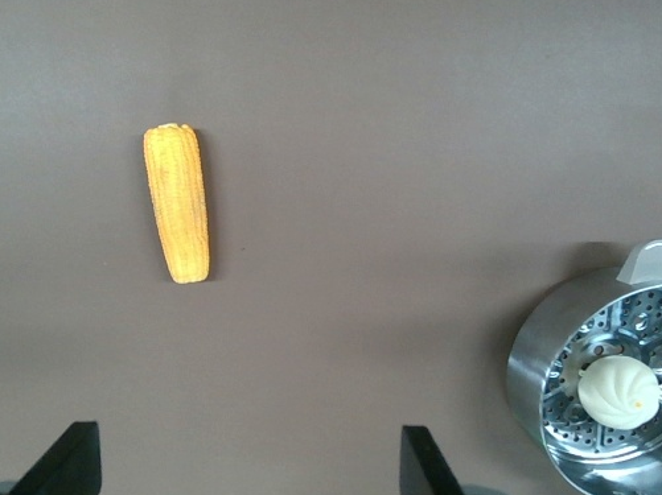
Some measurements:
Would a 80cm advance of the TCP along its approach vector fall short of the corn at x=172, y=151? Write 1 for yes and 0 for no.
0
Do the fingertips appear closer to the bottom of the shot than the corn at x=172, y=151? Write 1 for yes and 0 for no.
1
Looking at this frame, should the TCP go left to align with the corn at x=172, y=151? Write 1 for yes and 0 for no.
1
